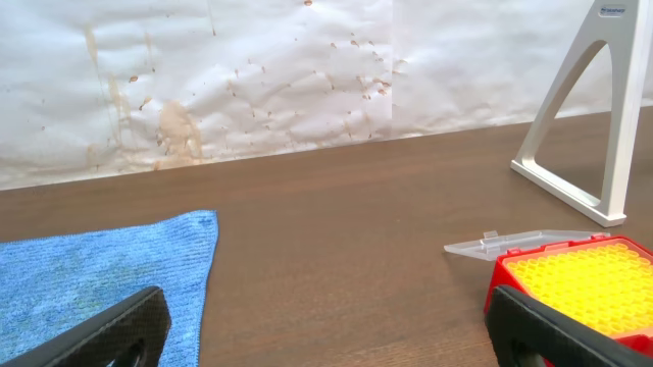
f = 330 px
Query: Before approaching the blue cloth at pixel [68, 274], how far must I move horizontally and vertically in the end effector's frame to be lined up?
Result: left: 28.6 centimetres, then down: 17.3 centimetres
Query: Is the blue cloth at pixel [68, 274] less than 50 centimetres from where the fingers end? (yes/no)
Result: yes
